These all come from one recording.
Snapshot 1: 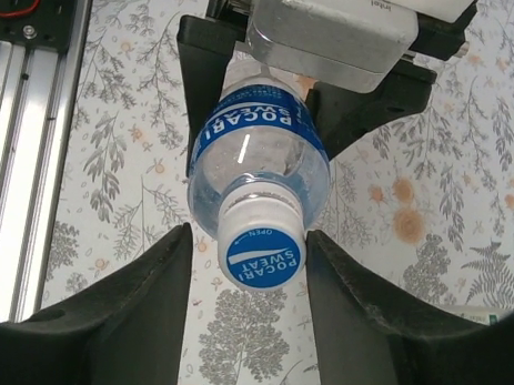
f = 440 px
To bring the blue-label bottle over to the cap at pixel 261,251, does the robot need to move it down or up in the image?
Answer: Down
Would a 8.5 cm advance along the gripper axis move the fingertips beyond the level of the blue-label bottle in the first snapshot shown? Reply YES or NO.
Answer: YES
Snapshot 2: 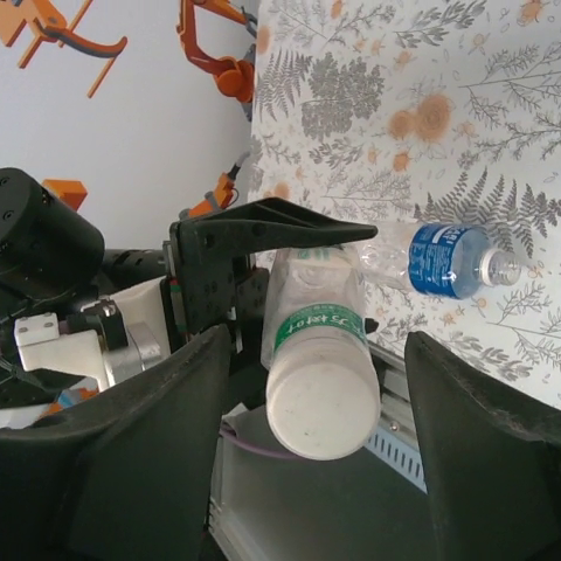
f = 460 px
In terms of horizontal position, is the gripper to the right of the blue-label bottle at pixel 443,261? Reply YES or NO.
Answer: NO
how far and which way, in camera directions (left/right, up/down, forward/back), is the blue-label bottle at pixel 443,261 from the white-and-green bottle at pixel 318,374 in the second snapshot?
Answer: 10.2 cm right / 4.7 cm up / 22.5 cm forward
